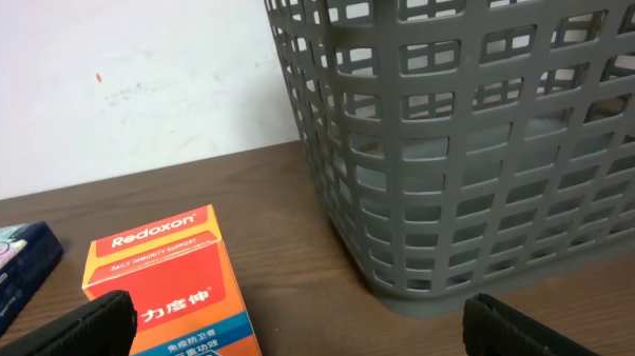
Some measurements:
In the picture, would the basket at (460, 96) be moved right or left to get to the orange box at (162, 261)? left
Does moving the gripper forward 60 mm result in the fingertips passing the basket at (460, 96)? Write 1 for yes and 0 for no. 0
which vertical way in the frame should the gripper move to line up with the basket at (460, 96)? up
To put the basket at (460, 96) at the orange box at (162, 261), which way in the frame must it move? Answer with up or down. down
